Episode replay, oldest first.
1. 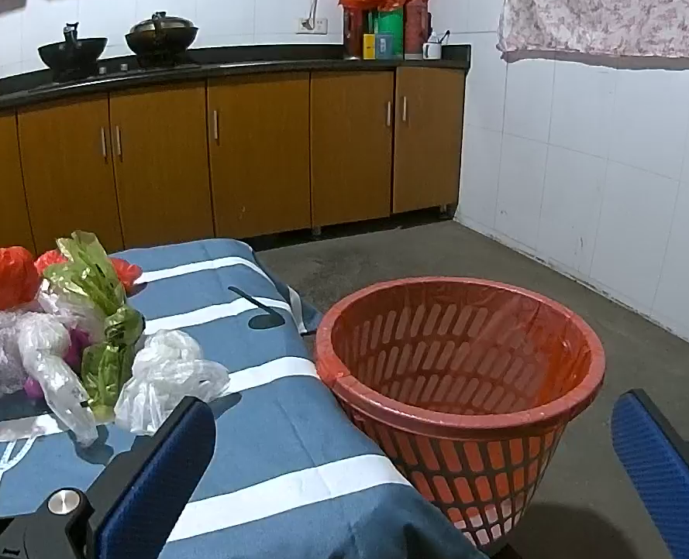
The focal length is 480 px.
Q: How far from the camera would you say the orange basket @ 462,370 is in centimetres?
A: The orange basket @ 462,370 sits about 58 cm away.
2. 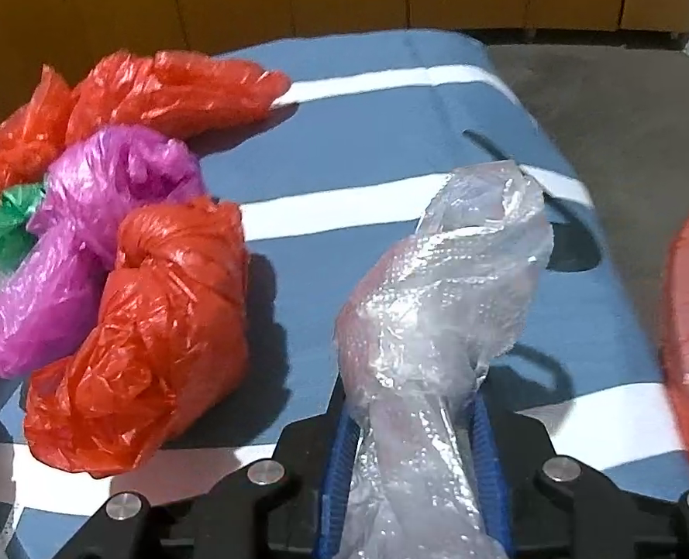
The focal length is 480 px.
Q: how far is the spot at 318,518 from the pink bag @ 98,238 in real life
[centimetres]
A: Approximately 15 cm.
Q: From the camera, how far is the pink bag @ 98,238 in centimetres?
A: Estimated at 18 cm.
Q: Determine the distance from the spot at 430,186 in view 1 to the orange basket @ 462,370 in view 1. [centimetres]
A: 167 cm or so.
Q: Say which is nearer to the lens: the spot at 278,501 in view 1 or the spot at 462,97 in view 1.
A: The nearer one is the spot at 278,501 in view 1.
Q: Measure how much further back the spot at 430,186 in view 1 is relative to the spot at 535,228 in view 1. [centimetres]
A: Approximately 36 cm.
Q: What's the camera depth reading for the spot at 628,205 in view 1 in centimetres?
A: Looks like 134 cm.
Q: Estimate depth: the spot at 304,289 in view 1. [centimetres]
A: About 165 cm from the camera.
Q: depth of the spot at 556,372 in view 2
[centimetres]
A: That's 15 cm.
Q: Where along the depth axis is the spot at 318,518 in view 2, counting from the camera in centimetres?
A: The spot at 318,518 in view 2 sits about 7 cm away.
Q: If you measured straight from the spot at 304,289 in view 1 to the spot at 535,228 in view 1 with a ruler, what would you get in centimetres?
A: 93 cm or so.
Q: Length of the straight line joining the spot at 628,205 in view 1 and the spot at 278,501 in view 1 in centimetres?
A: It's about 148 cm.
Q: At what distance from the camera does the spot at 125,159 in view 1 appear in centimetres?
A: It's 159 cm away.
